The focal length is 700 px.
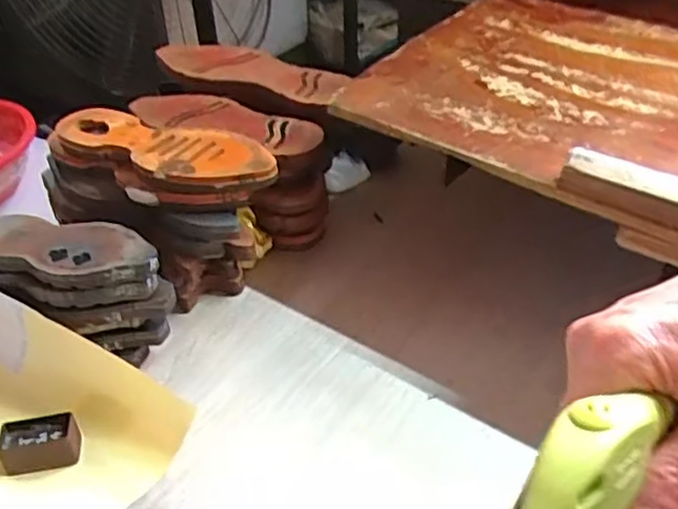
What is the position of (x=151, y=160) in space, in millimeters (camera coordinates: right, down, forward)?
(-203, -102, 754)

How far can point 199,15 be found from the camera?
4.839 ft

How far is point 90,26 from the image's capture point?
1.24 metres

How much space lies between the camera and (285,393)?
27.98 inches

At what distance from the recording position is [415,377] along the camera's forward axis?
71.8 cm

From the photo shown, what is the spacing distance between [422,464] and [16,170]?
1.22 m

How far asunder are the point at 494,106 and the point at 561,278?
219mm

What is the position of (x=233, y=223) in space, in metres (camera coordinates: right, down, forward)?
(-0.113, -0.033, 0.747)

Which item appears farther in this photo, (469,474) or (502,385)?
(502,385)

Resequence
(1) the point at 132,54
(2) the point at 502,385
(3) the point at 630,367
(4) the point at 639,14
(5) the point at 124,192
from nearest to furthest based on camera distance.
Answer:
(3) the point at 630,367 → (2) the point at 502,385 → (5) the point at 124,192 → (4) the point at 639,14 → (1) the point at 132,54

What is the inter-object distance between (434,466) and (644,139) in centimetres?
36.2

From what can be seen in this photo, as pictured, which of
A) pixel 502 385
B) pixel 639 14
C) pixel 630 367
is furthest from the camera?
pixel 639 14

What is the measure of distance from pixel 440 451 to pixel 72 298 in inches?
14.99

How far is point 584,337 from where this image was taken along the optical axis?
0.30 m

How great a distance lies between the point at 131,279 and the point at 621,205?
44.3 cm

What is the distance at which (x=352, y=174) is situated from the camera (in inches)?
38.67

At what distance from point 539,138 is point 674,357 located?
43.9 centimetres

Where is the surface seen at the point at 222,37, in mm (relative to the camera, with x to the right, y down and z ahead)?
(-266, -494, 1587)

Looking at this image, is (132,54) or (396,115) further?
(132,54)

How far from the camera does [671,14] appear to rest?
0.87 metres

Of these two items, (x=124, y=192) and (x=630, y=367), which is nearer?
(x=630, y=367)

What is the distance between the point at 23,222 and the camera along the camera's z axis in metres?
0.72

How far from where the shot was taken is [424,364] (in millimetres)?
736
